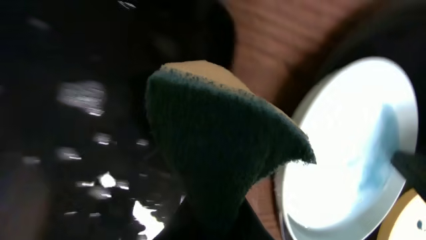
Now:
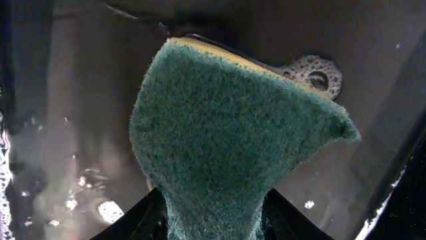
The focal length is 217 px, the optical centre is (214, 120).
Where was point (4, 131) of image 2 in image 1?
out of view
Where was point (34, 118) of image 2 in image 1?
out of view
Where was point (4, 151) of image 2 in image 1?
out of view
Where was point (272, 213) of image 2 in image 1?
on the gripper
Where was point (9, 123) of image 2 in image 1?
out of view
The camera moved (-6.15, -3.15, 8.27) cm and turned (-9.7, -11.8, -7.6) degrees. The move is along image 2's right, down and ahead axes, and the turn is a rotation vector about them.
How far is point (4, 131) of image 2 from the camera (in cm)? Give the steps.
Same point in image 1: out of view, so can't triangulate
Depth by eye ≈ 8.7 cm
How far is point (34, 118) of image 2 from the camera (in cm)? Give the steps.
Same point in image 1: out of view, so can't triangulate
Depth by eye ≈ 8.6 cm
